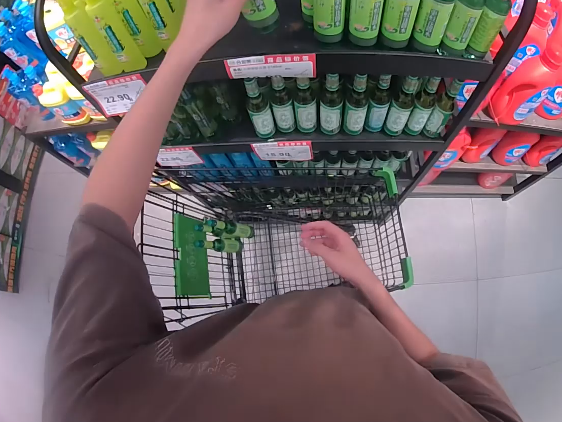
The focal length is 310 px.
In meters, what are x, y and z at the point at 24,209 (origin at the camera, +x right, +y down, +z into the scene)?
(-1.865, 0.037, 1.702)

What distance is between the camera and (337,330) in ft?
1.193

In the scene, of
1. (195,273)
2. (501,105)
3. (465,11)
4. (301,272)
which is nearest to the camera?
(465,11)

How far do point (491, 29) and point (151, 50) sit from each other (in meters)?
0.576

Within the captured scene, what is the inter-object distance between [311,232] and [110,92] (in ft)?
1.537

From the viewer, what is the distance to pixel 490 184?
4.169ft

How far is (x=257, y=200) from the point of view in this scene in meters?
1.161

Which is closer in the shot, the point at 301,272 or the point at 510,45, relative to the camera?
the point at 510,45

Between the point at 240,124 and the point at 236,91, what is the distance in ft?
0.279

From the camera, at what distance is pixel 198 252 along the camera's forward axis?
981 millimetres

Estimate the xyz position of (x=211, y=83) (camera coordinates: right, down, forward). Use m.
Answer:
(-0.149, -0.265, 0.606)

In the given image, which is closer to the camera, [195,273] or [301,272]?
[195,273]

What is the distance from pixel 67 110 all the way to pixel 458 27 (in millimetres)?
1065

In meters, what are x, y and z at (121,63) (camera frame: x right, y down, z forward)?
(-0.291, -0.258, 0.465)

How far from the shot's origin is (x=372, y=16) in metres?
0.371

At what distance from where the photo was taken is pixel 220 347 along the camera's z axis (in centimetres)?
31.2

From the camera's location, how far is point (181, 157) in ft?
2.603

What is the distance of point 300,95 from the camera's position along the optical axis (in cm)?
59.9

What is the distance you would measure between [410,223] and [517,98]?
3.244ft

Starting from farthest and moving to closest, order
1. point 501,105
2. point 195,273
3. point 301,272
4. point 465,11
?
point 301,272, point 195,273, point 501,105, point 465,11

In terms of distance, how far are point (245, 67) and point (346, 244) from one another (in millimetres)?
329

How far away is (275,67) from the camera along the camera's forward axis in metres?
0.453
